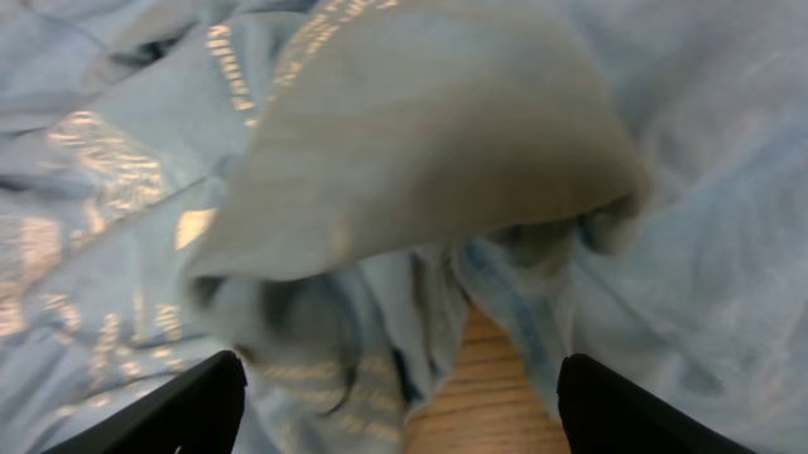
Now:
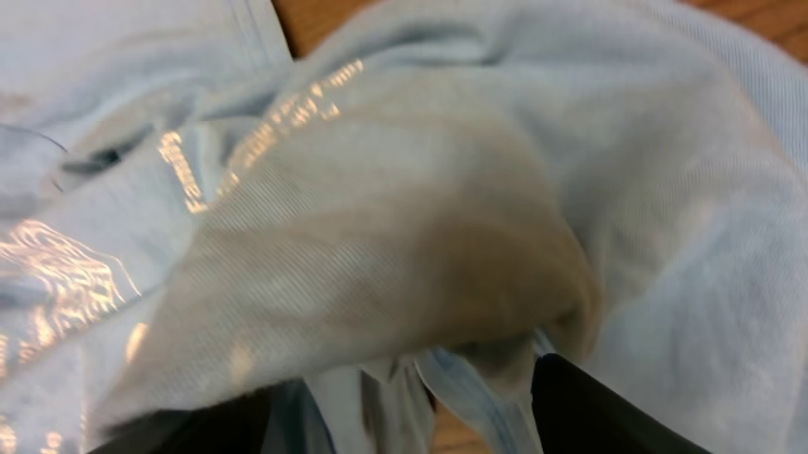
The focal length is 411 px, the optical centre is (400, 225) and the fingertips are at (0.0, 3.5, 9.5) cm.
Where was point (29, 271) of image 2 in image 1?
[77, 165]
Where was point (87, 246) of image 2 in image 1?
[136, 140]
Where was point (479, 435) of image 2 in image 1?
[504, 331]
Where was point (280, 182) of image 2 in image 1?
[344, 69]
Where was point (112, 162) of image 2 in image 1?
[158, 55]
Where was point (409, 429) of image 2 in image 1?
[447, 316]
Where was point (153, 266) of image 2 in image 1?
[197, 161]
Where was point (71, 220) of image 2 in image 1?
[121, 112]
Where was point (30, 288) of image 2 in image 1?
[78, 182]
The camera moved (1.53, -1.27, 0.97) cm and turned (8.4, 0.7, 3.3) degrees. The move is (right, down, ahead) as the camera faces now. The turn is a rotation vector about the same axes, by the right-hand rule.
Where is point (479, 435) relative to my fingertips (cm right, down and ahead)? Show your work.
In image 1: (504, 331)
Lens distortion: small
With the camera's turn undone = (504, 331) rotated by (-8.4, -0.7, -3.3) degrees = (512, 391)
Shift in y = 391 - 435 = -44 px
Pixels from centre = 391 - 225 = 166 px
Depth = (focal length * move down - pixels from centre * move ahead) / shift = (411 * (-1.27) - 166 * 0.97) / (-44) = (-521.97 - 161.02) / (-44) = -682.99 / (-44) = 15.5 cm
Right of the camera = (x - centre x) * depth / focal length = (479 - 400) * 15.5 / 411 = 3.0 cm
Down from the camera = (y - centre y) * depth / focal length = (435 - 225) * 15.5 / 411 = 7.9 cm
Offset = (right, down, depth) - fingertips = (3.0, 7.9, 15.5) - (0.0, 3.5, 9.5) = (3.0, 4.4, 6.0) cm
Is that point where the fingertips would close? no
